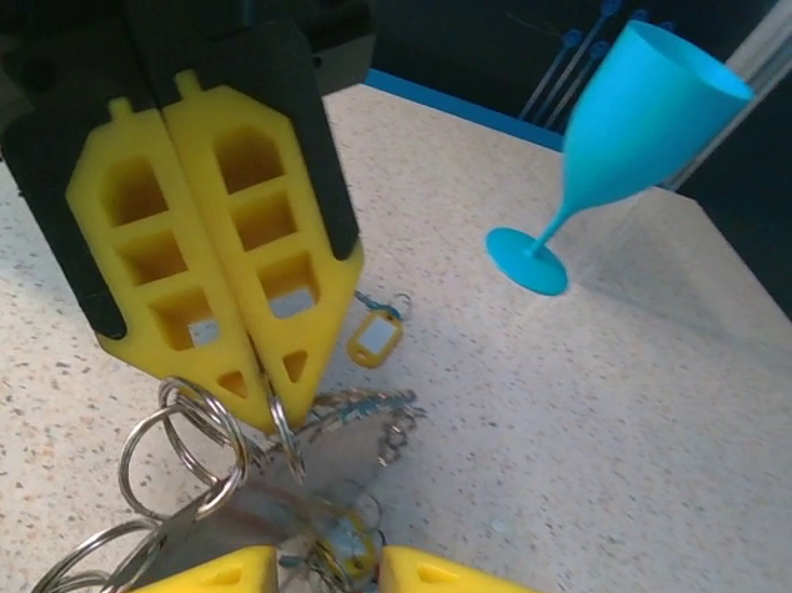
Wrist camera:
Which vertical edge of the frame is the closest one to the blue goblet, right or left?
Right.

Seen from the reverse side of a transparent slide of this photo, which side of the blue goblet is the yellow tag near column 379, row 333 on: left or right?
Right.

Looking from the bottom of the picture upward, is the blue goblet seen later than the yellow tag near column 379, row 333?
Yes.

